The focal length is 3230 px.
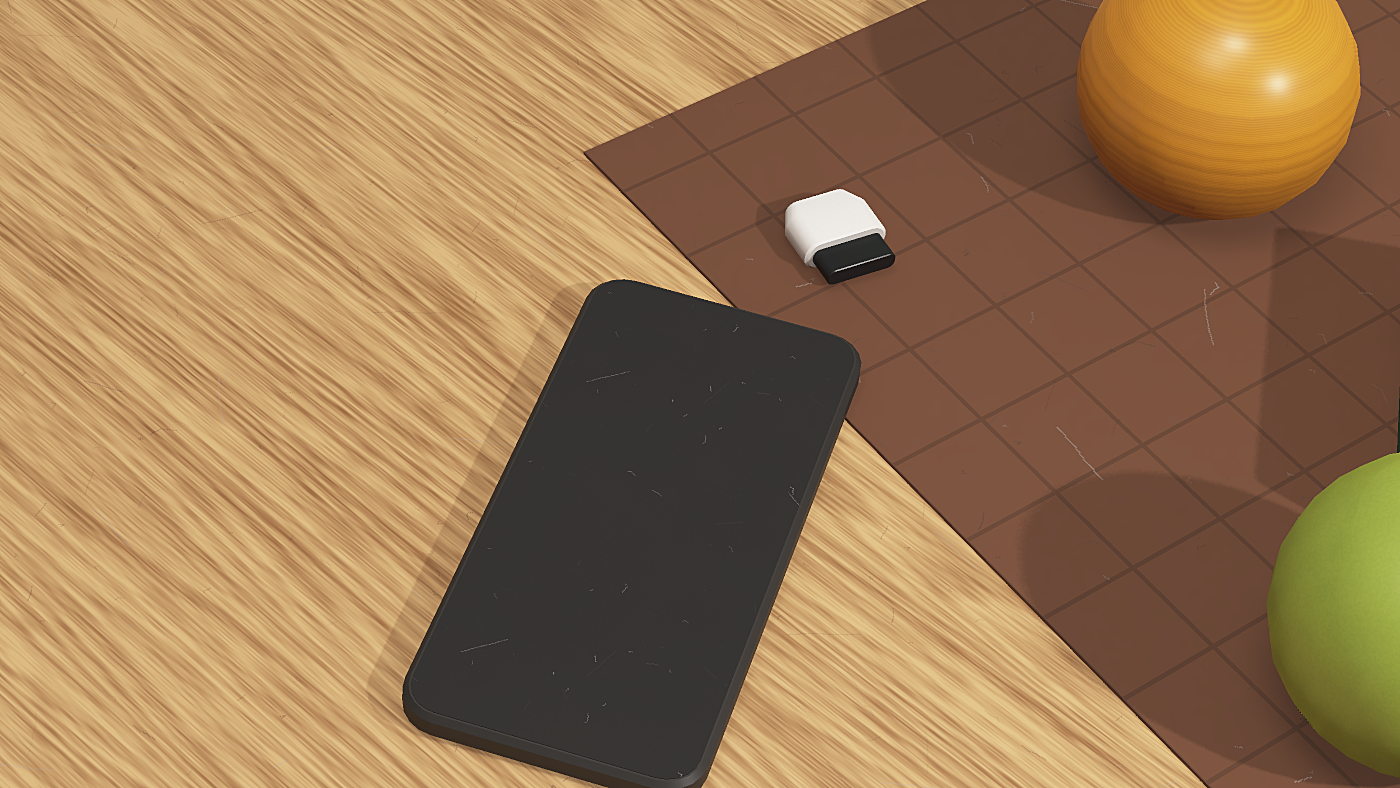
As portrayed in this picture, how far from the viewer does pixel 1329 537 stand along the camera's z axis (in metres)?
0.761

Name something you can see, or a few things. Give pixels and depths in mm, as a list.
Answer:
- phone [635, 540]: 816 mm

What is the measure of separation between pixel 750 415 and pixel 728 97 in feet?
0.438

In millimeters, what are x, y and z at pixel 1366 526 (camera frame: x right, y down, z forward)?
(156, 31, 756)

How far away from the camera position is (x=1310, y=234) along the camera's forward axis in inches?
36.29

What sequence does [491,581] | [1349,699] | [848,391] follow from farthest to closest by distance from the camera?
[848,391] > [491,581] > [1349,699]

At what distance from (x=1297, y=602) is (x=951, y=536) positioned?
0.348 feet

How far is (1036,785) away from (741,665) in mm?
77

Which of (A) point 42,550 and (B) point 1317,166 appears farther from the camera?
(B) point 1317,166

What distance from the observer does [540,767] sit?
30.48 inches

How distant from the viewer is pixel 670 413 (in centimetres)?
84.6

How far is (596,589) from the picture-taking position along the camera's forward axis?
2.639 feet

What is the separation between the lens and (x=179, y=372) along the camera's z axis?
85.7 centimetres

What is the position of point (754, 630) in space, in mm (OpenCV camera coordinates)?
(13, 58, 799)

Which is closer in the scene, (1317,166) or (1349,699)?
(1349,699)

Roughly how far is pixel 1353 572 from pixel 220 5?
0.391 m

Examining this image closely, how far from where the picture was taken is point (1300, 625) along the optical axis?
0.762m

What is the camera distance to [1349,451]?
86.5cm
